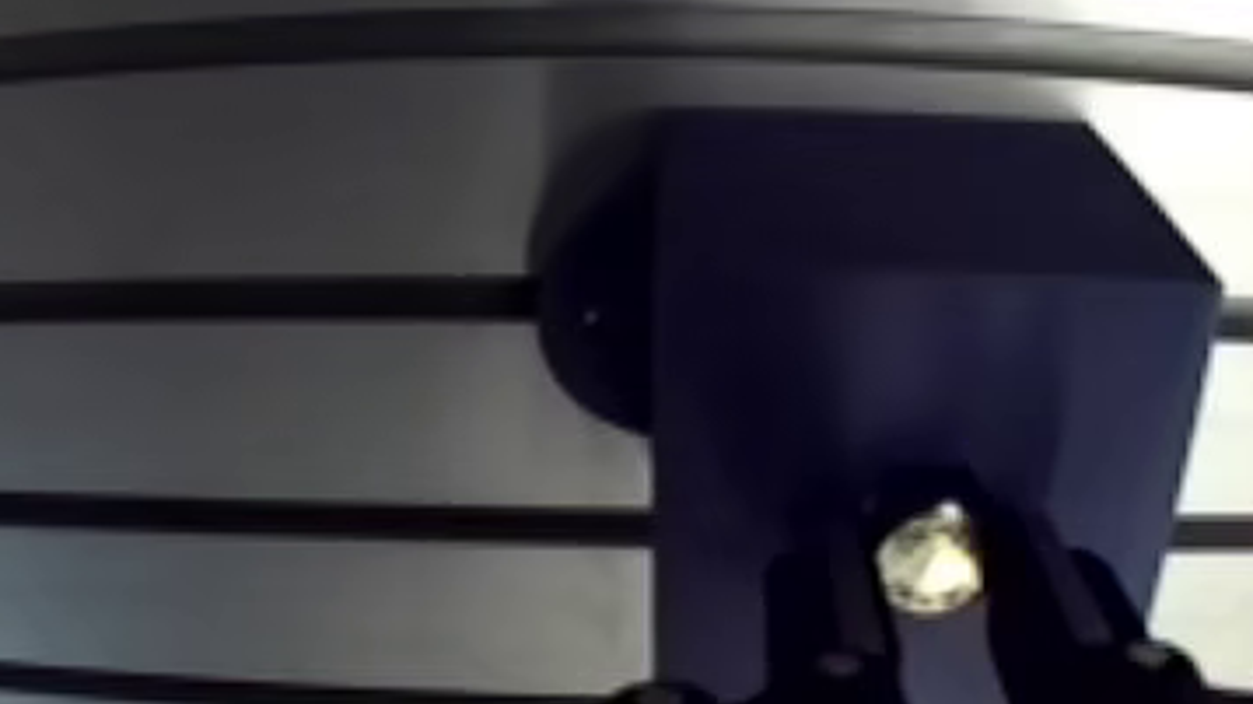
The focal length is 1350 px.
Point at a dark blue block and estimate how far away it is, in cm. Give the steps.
Pixel: (936, 292)
Endpoints: (652, 404), (1195, 404)
Size in pixels = 1195 - 652 = 543 px
True size ≈ 7.2 cm
Depth = focal length * true size / size in pixels = 1350 * 7.2 / 543 = 17.9 cm
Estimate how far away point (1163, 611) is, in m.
0.280
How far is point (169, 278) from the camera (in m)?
0.241
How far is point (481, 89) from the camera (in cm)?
22.3
